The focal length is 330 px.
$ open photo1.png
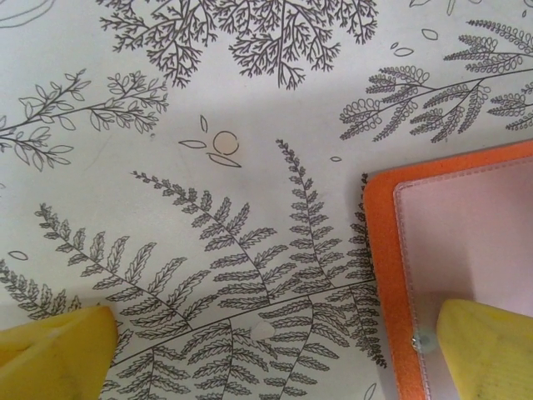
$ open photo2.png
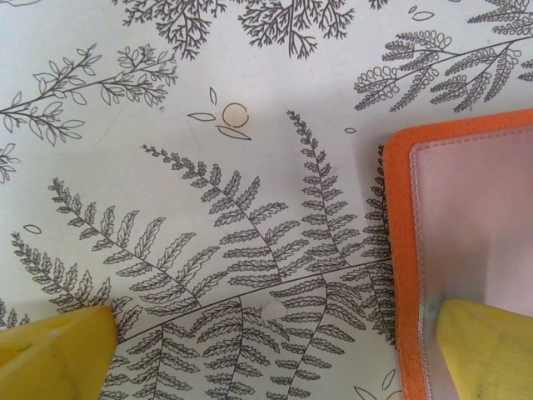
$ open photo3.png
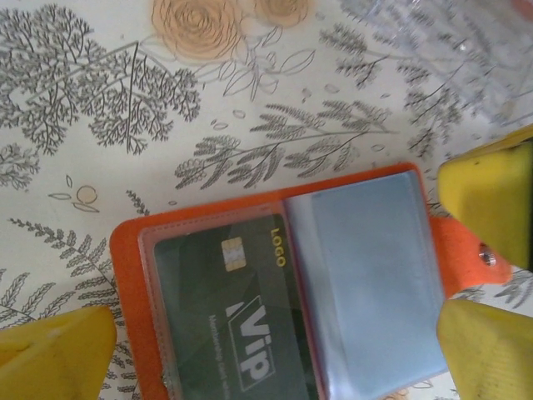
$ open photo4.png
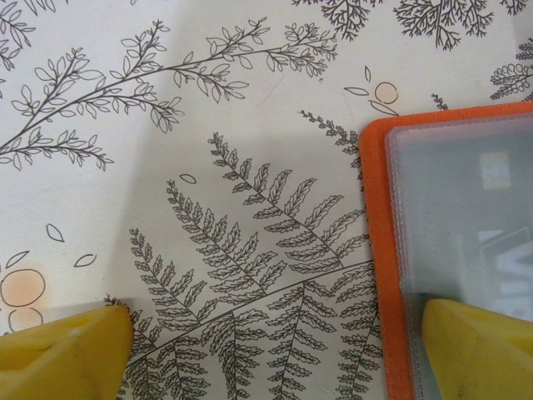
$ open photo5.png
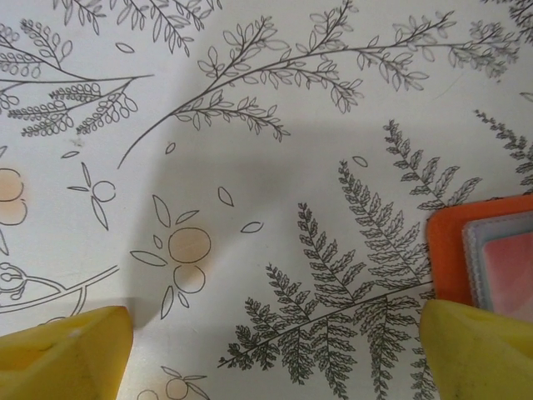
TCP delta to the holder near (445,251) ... Right: 51 millimeters; up: 16 millimeters; forward: 12 millimeters
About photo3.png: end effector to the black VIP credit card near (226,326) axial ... 14 millimeters
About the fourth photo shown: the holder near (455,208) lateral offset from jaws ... Right: 55 millimeters
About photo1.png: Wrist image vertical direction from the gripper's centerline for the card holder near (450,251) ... Up
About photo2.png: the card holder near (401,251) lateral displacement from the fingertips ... Right: 34 millimeters
